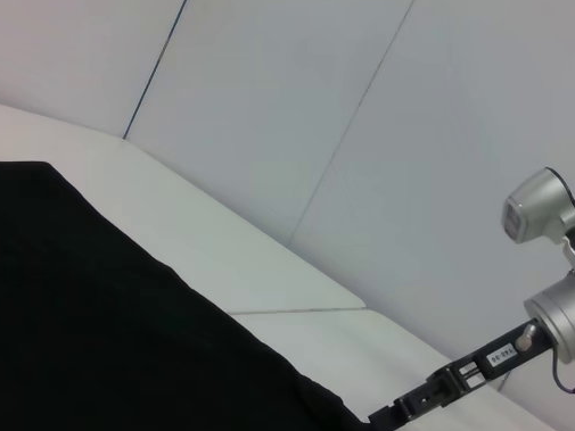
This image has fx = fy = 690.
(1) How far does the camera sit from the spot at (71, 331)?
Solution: ~509 millimeters.
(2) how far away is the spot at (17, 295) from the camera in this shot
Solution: ~520 millimeters.
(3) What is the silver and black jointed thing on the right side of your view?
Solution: Part of a robot arm
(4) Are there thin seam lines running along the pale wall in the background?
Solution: Yes, thin seam lines divide the wall into panels.
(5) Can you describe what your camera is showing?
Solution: A large black shape, possibly cloth, fills the lower left in front of a white surface and a pale panelled wall, with a silver and black robotic device reaching in from the right.
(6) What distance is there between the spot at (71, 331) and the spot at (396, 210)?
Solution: ~626 millimeters.
